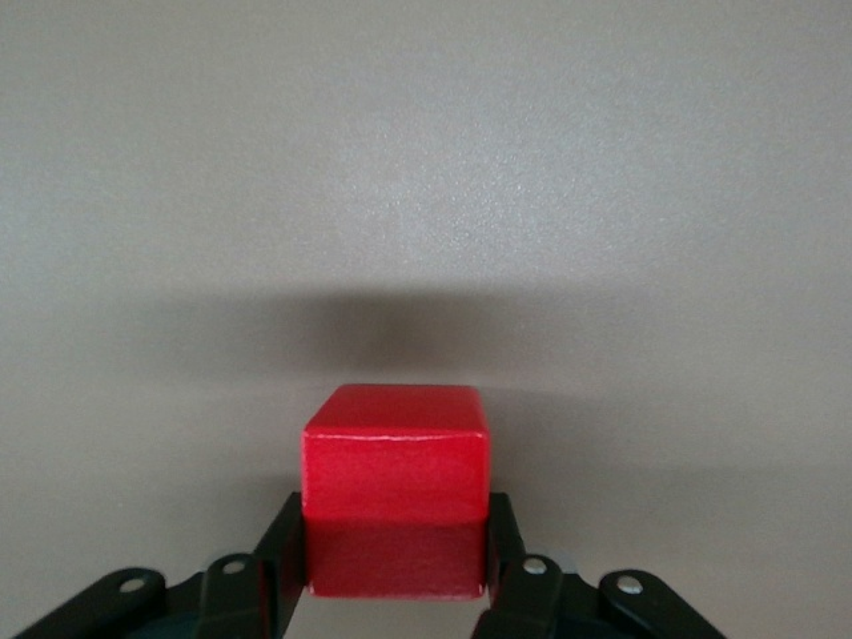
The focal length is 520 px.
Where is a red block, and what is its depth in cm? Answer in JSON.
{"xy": [394, 455], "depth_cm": 13.8}
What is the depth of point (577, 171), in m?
0.170
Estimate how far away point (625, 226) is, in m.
0.172
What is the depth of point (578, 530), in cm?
18.8
